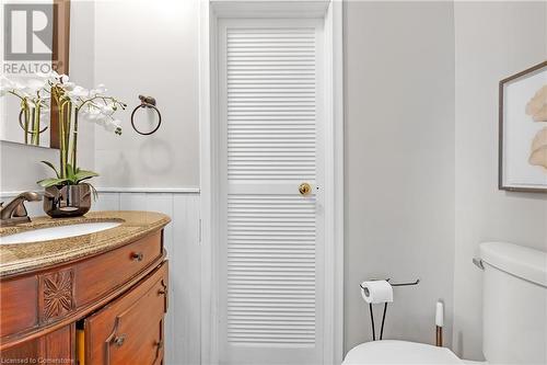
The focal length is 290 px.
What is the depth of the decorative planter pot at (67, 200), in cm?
109.5
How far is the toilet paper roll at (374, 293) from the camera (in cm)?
134.7
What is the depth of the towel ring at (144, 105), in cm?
146.9
